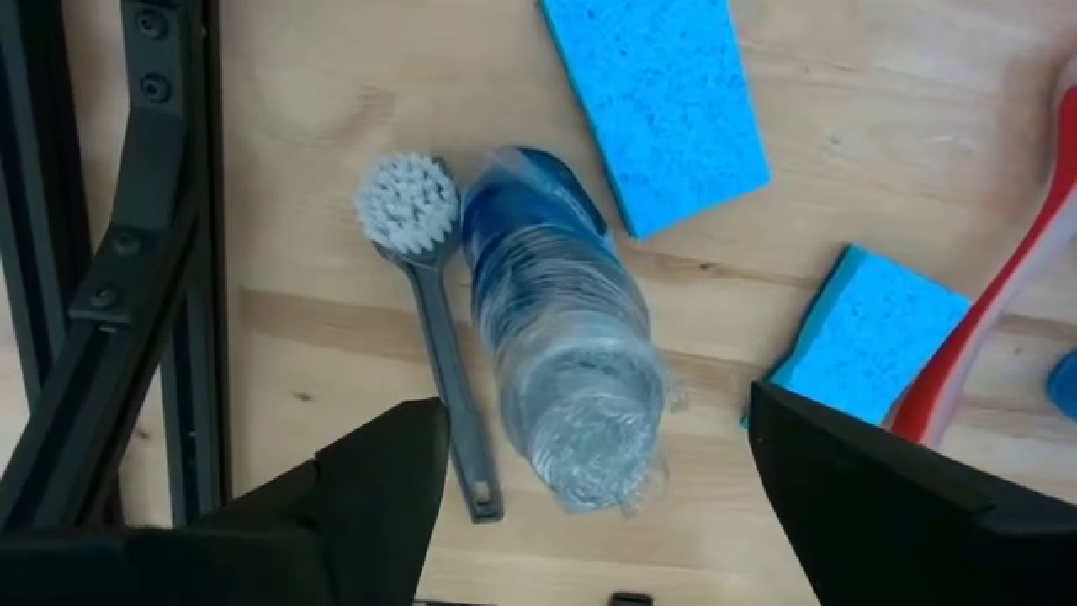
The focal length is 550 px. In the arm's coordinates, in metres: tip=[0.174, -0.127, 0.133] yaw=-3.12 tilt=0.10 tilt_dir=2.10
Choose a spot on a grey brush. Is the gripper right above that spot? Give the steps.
Grey brush: pixel (441, 337)
Going straight down, the gripper lands at: (593, 403)
Gap right in the image ≈ -0.050 m
Gap up in the image ≈ -0.051 m, ignoring height (the point only appears above the landing spot because of the viewpoint)
Image right, in the arm's axes = (cos(yaw), sin(yaw)) = (cos(-3.12), sin(-3.12)) = (-1.000, -0.022)
Image up, in the arm's axes = (-sin(yaw), cos(yaw)) = (0.022, -1.000)
Move = gap right · image right + gap up · image up = -0.050 · (-1.000, -0.022) + (-0.051) · (0.022, -1.000) = (0.049, 0.052) m
Goal = tip + move = (0.174, -0.127) + (0.049, 0.052) = (0.223, -0.075) m
Distance to move = √(0.049² + 0.052²) = 0.071 m
Lined up (within 0.02 m)? 0.071 ≥ 0.02, so no
